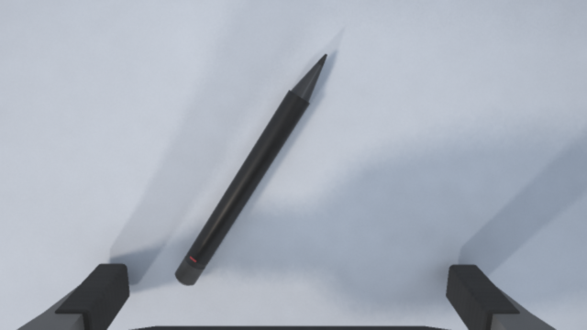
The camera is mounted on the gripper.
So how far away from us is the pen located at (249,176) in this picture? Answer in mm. 123mm from the camera.
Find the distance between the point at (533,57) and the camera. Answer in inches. The camera is 4.9in from the point at (533,57).
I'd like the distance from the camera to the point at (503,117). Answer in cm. 12.9cm.
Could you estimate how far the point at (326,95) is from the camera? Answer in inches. That's 5.0in.
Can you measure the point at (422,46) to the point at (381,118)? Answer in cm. Just about 2.5cm.
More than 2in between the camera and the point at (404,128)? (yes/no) yes
